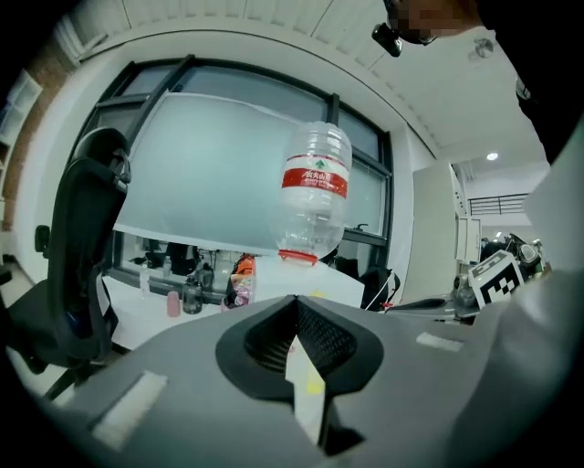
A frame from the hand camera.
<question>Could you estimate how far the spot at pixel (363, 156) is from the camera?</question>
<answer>It's 117.5 centimetres away.</answer>
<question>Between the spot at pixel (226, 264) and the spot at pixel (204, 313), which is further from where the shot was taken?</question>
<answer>The spot at pixel (226, 264) lies farther out.</answer>
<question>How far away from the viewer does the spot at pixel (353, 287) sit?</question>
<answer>It's about 32.6 centimetres away.</answer>
